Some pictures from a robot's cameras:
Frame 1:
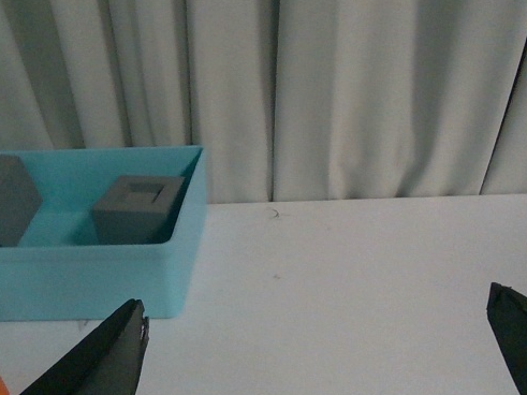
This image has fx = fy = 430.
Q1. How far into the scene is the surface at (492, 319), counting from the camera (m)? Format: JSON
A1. {"value_m": 0.100}

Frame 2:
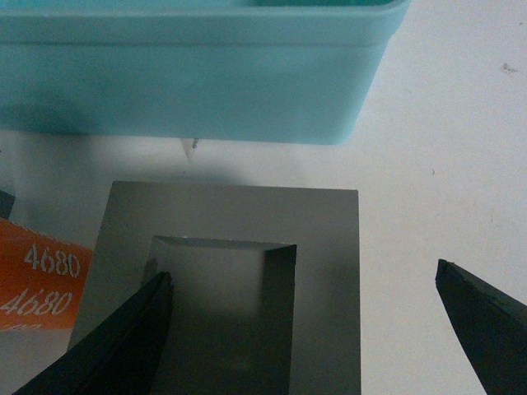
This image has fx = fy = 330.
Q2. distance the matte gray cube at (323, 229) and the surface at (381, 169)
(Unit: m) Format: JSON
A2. {"value_m": 0.114}

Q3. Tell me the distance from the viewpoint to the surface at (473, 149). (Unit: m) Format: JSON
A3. {"value_m": 0.201}

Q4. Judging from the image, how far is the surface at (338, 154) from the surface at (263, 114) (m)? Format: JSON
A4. {"value_m": 0.059}

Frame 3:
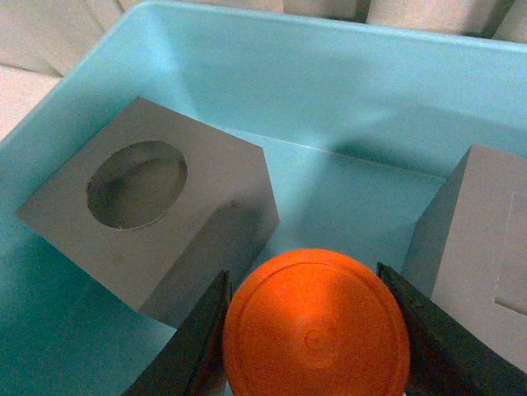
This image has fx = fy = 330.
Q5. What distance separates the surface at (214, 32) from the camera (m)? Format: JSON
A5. {"value_m": 0.192}

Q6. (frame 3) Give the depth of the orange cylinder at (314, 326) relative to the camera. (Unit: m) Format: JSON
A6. {"value_m": 0.082}

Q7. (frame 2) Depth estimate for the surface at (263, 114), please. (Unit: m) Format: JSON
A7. {"value_m": 0.179}

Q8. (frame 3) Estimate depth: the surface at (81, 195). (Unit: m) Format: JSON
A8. {"value_m": 0.147}

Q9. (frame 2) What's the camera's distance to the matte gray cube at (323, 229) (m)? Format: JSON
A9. {"value_m": 0.106}

